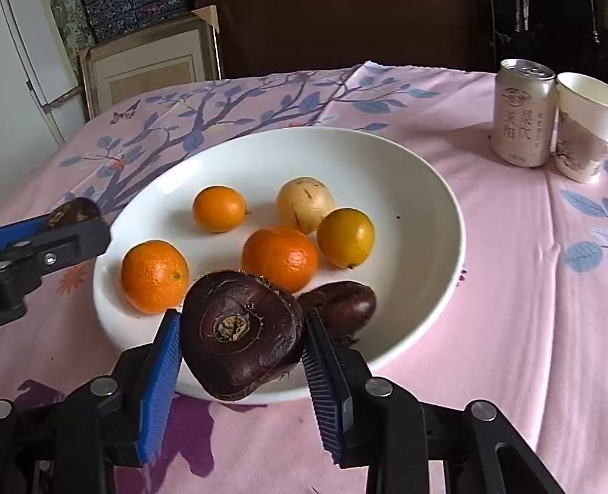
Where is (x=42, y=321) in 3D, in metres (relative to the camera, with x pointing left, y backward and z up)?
(0.213, -0.239, -0.067)

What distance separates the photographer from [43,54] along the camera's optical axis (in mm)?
1002

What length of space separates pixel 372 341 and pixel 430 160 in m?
0.21

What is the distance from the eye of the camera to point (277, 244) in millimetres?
205

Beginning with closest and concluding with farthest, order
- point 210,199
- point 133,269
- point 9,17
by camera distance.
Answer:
point 133,269
point 210,199
point 9,17

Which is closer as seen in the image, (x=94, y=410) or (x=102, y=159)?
(x=94, y=410)

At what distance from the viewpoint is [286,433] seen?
17.0 centimetres

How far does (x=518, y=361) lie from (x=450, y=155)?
0.21 m

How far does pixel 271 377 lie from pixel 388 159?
0.22m

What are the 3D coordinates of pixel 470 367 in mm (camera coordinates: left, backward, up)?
(-95, -179, -67)

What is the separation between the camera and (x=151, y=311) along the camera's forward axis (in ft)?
0.68

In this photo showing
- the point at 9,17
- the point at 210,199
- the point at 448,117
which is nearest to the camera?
the point at 210,199

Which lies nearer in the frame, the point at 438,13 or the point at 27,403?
the point at 27,403

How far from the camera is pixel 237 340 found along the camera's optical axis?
0.10 meters

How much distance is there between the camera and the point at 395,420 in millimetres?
69

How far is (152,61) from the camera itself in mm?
1084

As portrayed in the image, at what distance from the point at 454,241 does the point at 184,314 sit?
160mm

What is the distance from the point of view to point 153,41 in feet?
3.43

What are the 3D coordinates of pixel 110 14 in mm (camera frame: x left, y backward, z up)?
(763, -1110, 965)

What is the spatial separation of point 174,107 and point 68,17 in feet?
3.92

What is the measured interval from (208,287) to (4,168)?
1395mm

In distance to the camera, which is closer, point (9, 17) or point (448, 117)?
point (448, 117)

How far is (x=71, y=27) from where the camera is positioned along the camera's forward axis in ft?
3.54
